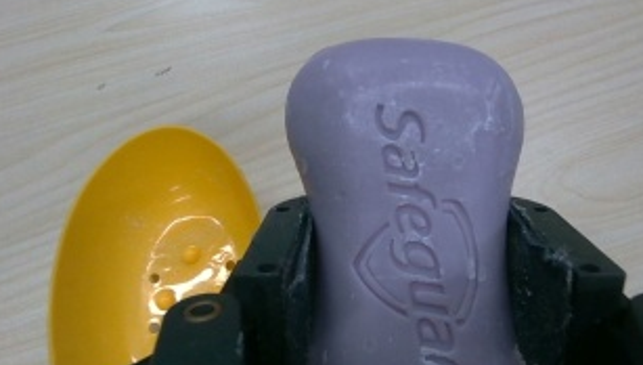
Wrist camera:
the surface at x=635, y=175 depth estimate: 23.3 cm.
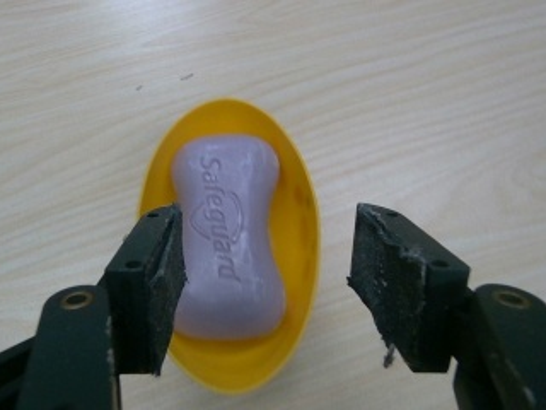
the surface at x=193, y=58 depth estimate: 24.9 cm.
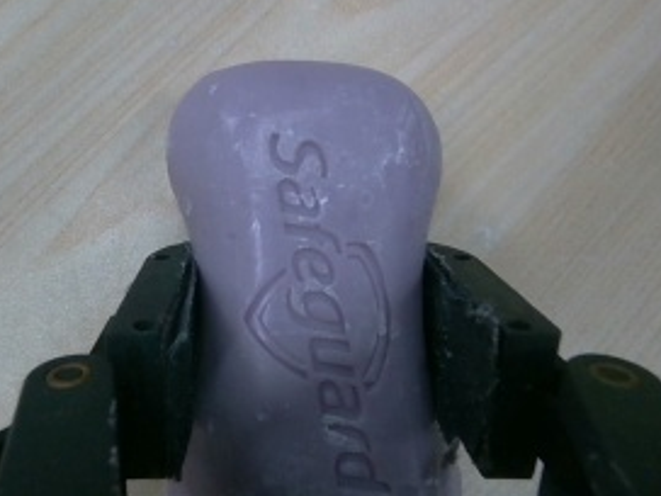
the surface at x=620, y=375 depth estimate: 7.0 cm.
